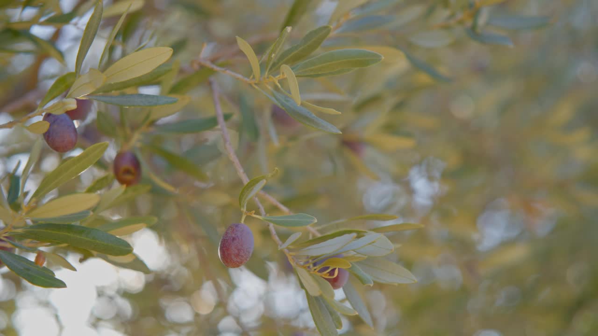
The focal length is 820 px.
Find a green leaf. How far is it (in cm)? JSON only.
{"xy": [76, 238], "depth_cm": 35.5}
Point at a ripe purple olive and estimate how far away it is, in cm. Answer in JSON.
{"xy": [236, 246], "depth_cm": 35.3}
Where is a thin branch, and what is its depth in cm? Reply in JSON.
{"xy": [234, 155], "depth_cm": 36.6}
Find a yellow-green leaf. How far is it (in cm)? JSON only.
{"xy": [65, 206], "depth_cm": 36.0}
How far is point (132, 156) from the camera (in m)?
0.436
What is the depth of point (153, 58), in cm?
35.8
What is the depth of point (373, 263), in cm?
38.6
